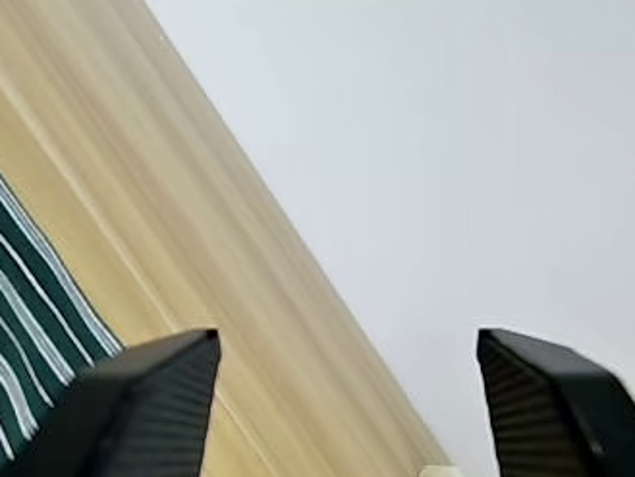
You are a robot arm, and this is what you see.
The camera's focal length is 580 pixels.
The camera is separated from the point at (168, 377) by 7.4cm.
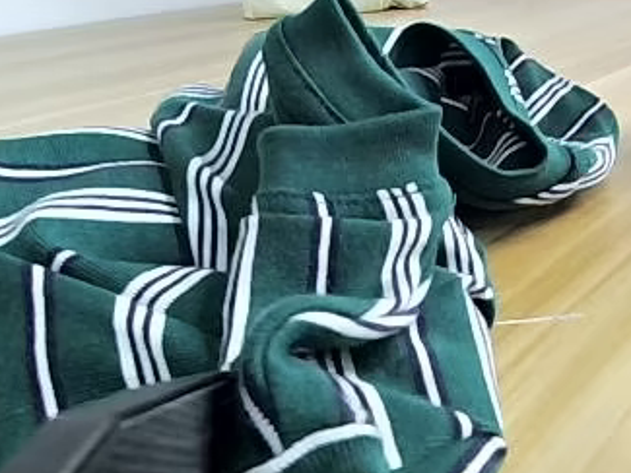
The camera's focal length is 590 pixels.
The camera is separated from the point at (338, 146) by 15.2cm.
